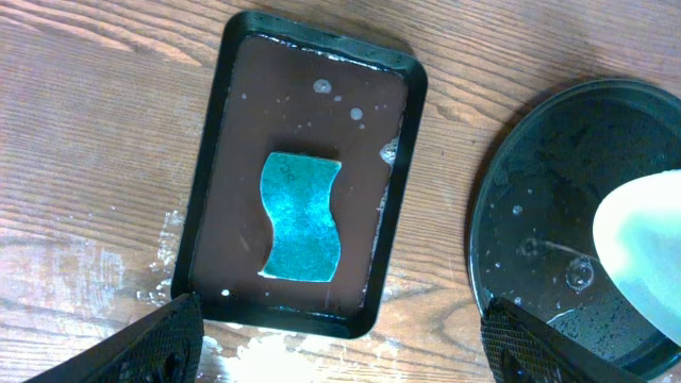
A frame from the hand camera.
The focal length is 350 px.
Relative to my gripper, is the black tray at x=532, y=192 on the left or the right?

right

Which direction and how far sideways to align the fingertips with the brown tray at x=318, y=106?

left: 24 mm

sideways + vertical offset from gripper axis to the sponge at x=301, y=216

left: 40 mm, down: 100 mm

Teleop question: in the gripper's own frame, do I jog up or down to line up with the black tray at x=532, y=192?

down

